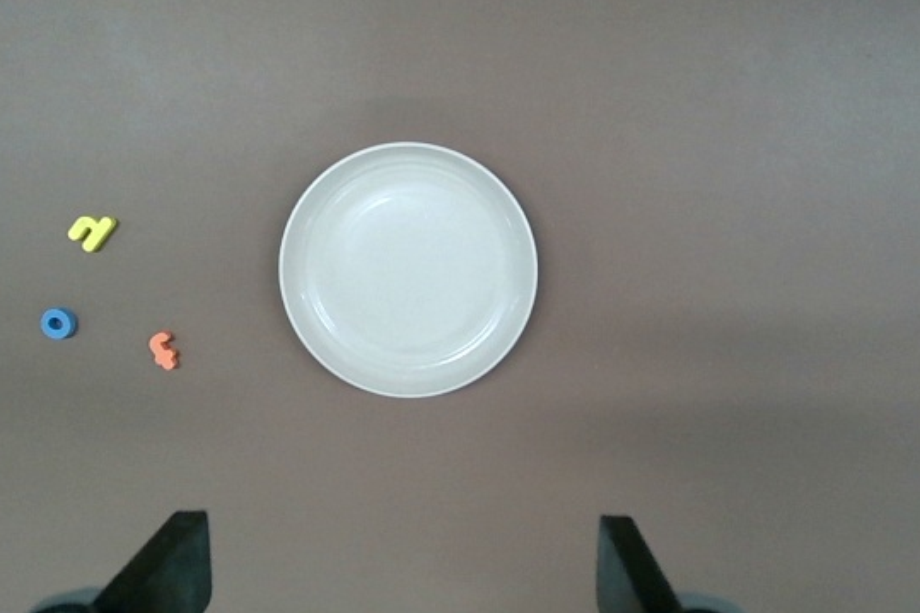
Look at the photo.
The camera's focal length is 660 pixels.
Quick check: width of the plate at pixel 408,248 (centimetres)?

About 19.8cm.

